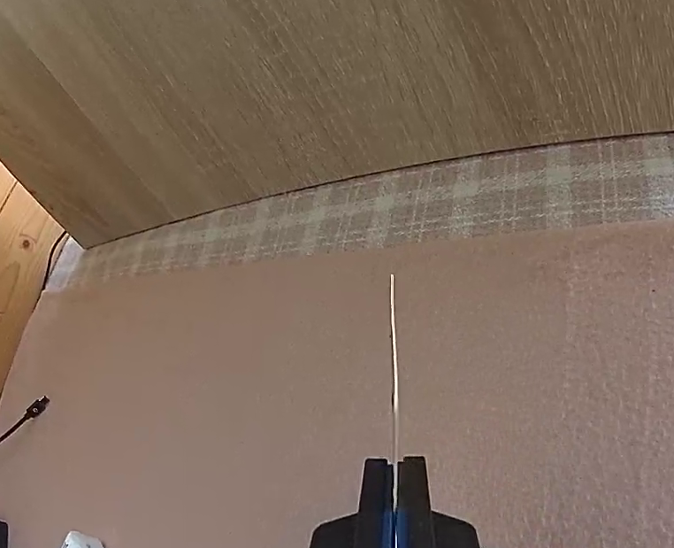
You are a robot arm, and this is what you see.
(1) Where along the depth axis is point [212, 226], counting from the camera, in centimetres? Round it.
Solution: It's 39 cm away.
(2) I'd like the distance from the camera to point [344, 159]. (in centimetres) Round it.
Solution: Roughly 31 cm.
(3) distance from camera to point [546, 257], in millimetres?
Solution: Roughly 215 mm from the viewpoint.
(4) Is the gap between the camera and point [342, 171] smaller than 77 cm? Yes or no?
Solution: yes
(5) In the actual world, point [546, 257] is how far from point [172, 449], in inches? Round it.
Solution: The distance is about 9 in.
